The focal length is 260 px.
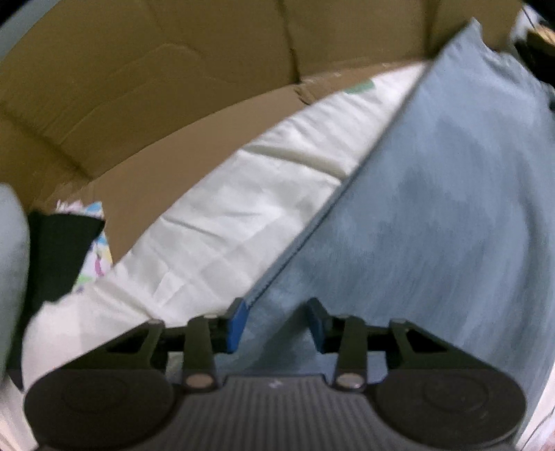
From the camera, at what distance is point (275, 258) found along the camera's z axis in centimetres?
16.9

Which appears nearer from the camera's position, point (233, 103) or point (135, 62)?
point (135, 62)

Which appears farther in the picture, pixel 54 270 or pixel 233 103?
pixel 233 103

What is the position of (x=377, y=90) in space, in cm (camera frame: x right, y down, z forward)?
(10.9, -16.5, 22.5)

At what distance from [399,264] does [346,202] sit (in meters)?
0.053

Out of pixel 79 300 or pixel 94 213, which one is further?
pixel 94 213

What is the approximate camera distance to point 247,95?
10.11 inches

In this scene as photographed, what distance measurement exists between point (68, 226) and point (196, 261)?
0.507ft

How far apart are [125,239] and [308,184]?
0.184m

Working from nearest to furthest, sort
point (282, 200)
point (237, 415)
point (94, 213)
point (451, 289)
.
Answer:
point (237, 415)
point (451, 289)
point (282, 200)
point (94, 213)

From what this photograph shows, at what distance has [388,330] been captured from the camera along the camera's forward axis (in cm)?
8.8

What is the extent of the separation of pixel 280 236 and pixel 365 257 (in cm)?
6.0

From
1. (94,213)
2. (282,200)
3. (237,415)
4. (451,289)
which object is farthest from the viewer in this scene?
(94,213)

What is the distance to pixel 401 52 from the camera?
9.68 inches

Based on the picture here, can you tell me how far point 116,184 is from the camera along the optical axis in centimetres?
25.3

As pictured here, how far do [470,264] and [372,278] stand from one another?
7.9cm

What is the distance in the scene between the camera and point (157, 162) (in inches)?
9.82

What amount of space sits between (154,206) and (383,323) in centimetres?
22.0

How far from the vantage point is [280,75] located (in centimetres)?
25.1

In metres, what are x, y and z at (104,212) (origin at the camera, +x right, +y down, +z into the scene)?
(-0.195, -0.035, 0.246)

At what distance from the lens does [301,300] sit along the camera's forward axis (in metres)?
0.149

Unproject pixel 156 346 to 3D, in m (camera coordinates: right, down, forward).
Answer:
(-0.040, 0.034, 0.074)

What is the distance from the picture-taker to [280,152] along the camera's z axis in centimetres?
20.8
